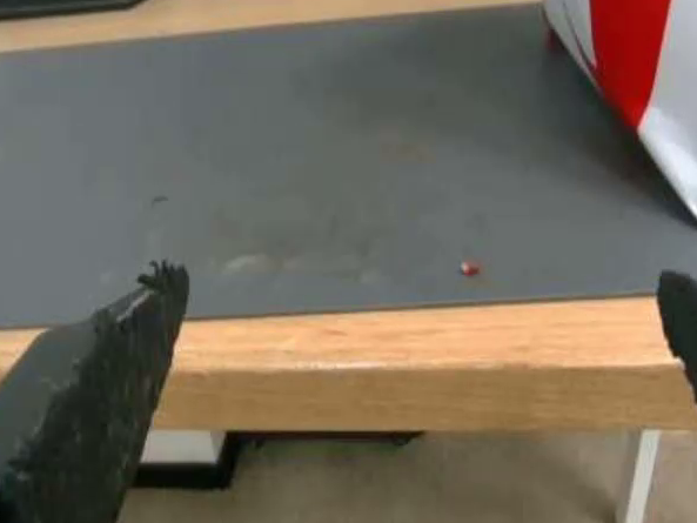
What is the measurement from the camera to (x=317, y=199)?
297 millimetres

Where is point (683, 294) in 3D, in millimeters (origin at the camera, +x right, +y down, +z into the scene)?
(69, 5, 113)

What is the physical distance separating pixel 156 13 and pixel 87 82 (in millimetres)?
241

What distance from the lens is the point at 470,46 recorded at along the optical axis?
465 mm

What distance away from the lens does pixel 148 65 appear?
1.709ft

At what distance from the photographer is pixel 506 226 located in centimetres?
25.8

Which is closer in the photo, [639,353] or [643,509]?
[639,353]

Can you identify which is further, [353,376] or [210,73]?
[210,73]

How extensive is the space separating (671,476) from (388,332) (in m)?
1.11

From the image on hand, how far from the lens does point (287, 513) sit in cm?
115.8

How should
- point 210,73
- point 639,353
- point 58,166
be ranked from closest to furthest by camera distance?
point 639,353 → point 58,166 → point 210,73

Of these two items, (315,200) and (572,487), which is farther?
(572,487)

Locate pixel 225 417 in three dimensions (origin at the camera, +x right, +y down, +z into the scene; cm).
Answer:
(-5.0, 4.8, 23.5)

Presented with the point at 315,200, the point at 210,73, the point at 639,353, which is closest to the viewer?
the point at 639,353

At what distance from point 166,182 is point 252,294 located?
0.12 meters

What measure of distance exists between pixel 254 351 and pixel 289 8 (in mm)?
474

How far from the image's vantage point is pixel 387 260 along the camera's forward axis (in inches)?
9.87

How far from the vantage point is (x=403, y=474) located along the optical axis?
1.18m

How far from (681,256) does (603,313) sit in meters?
0.05

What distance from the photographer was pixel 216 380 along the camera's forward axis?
8.89 inches

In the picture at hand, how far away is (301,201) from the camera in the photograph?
297 millimetres

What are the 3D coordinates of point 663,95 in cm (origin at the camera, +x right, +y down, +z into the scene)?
(13.6, -5.4, 23.9)

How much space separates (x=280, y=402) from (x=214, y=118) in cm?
21.9
